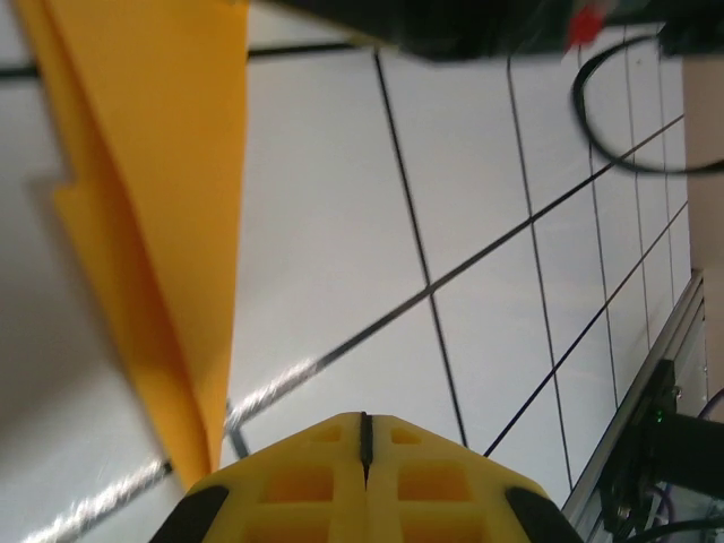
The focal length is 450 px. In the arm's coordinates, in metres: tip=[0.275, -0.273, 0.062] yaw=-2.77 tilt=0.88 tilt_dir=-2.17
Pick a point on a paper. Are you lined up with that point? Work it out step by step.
Paper: pixel (158, 226)
Going straight down, the gripper lands at: (236, 387)
Error right in the picture ~ -0.023 m
Error up in the picture ~ 0.046 m
Picture right, in the arm's axes = (cos(yaw), sin(yaw)) = (cos(-2.77), sin(-2.77)) = (-0.932, -0.363)
Picture up, in the arm's axes = (-sin(yaw), cos(yaw)) = (0.363, -0.932)
Move = error right * picture right + error up * picture up = -0.023 * (-0.932, -0.363) + 0.046 * (0.363, -0.932) = (0.038, -0.035) m
New position = tip + move = (0.275, -0.273) + (0.038, -0.035) = (0.313, -0.308) m
Distance to move = sqrt(0.038**2 + (-0.035)**2) = 0.052 m
Lined up (within 0.02 m)? 0.052 >= 0.02, so no
